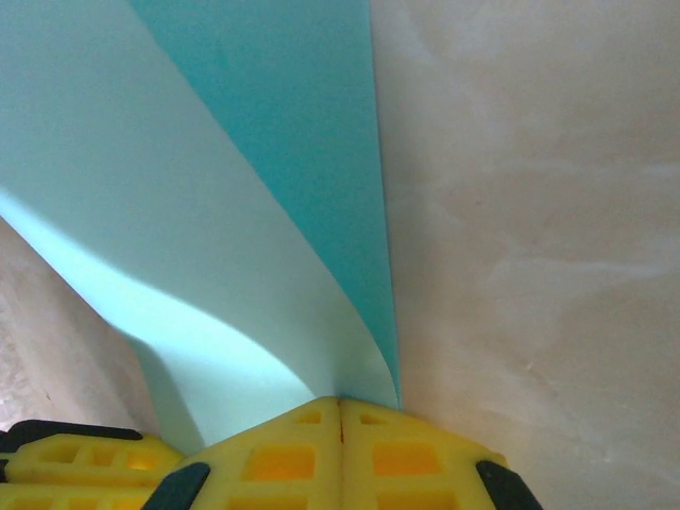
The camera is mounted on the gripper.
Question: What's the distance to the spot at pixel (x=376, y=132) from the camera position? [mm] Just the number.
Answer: 62

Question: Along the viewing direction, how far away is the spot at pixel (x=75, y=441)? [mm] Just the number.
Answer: 133

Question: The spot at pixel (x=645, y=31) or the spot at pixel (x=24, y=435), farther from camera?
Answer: spot at pixel (x=24, y=435)

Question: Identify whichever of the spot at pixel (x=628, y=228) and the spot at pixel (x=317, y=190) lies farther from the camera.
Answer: spot at pixel (x=317, y=190)

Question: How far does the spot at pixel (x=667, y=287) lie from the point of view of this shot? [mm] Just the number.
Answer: 48

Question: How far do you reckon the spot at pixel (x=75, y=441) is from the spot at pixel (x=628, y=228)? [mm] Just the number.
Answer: 159

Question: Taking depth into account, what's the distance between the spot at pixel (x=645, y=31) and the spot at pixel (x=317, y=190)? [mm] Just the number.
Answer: 47

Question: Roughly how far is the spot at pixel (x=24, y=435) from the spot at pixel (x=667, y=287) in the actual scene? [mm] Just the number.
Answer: 169

